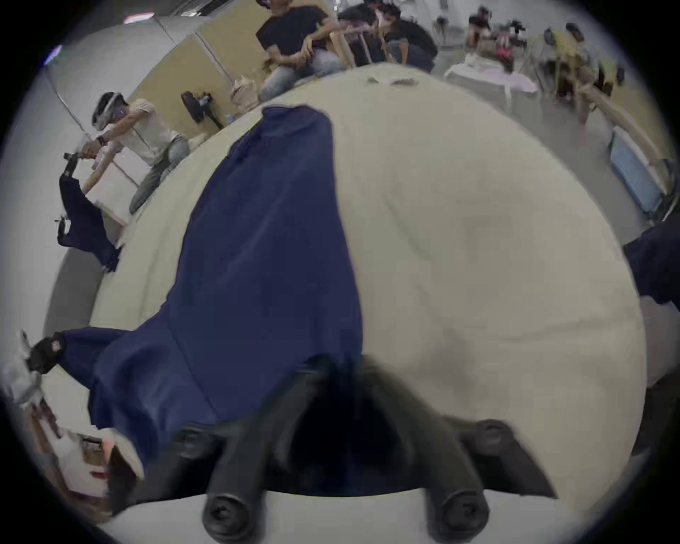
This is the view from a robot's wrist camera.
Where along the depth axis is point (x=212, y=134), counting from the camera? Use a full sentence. The z-distance from the camera to point (x=212, y=134) is 1.319 metres.
